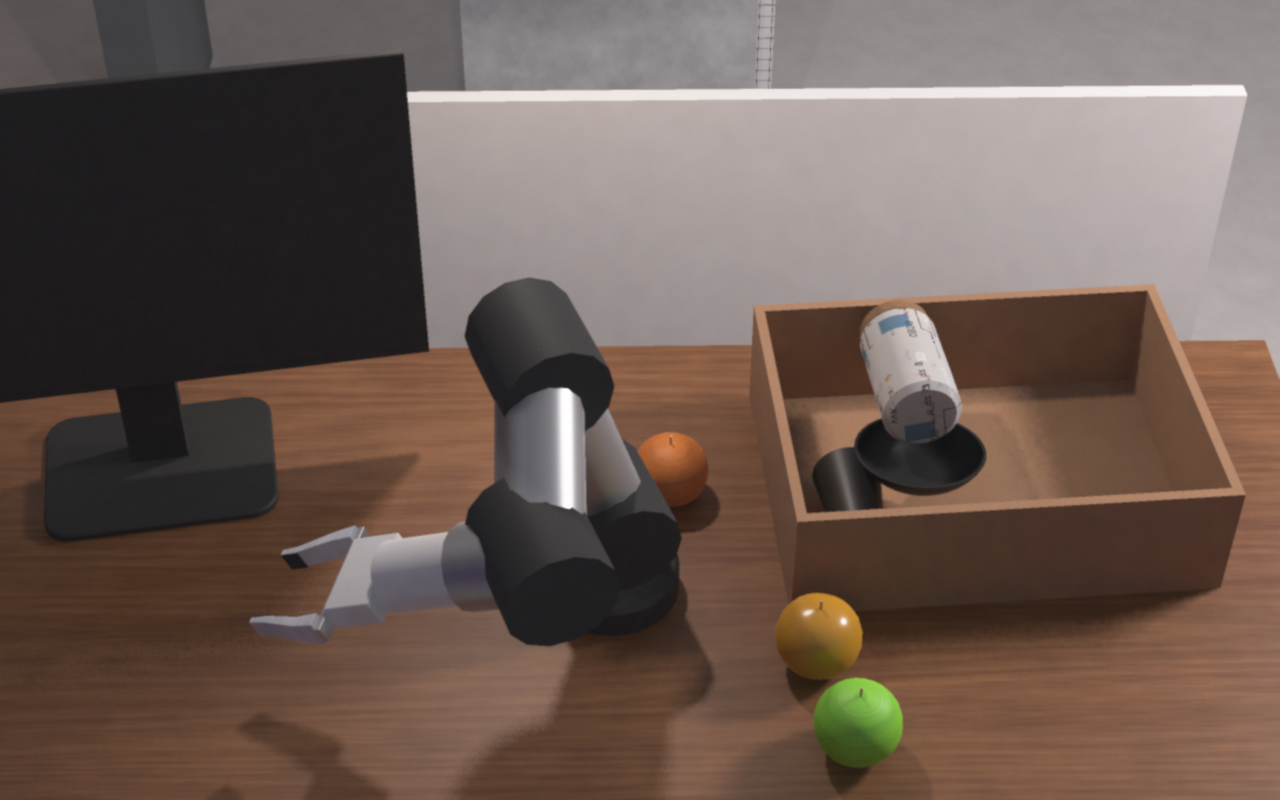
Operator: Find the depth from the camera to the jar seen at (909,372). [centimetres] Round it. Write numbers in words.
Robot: one hundred ninety-three centimetres
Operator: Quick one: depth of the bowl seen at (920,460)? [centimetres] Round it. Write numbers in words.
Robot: one hundred ninety-seven centimetres
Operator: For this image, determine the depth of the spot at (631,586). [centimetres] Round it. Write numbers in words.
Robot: one hundred eighty-five centimetres
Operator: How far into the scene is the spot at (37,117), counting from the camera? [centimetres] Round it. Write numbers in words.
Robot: one hundred seventy-five centimetres
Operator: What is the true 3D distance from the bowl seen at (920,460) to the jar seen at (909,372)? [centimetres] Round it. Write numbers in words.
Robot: ten centimetres
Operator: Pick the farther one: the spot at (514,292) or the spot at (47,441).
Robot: the spot at (47,441)
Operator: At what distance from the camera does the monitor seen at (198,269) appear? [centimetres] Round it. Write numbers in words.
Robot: one hundred eighty-eight centimetres
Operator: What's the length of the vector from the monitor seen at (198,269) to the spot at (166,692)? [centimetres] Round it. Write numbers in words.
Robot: thirty-eight centimetres
